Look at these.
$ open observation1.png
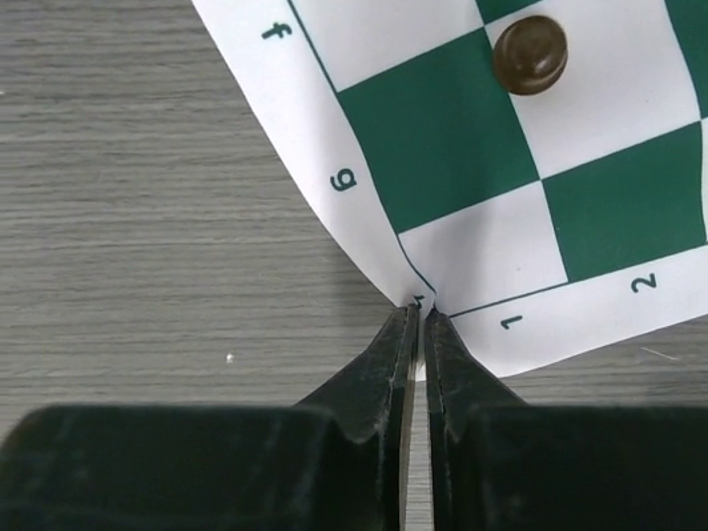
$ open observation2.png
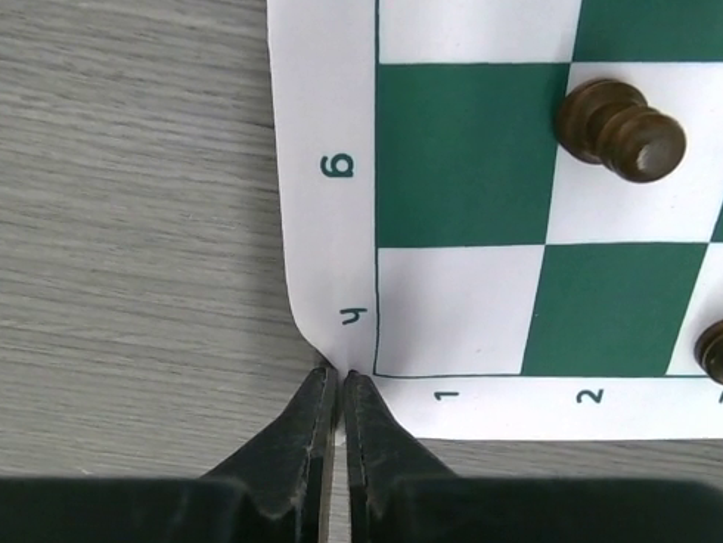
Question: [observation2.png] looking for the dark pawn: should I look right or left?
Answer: Right.

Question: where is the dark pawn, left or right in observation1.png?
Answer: Right.

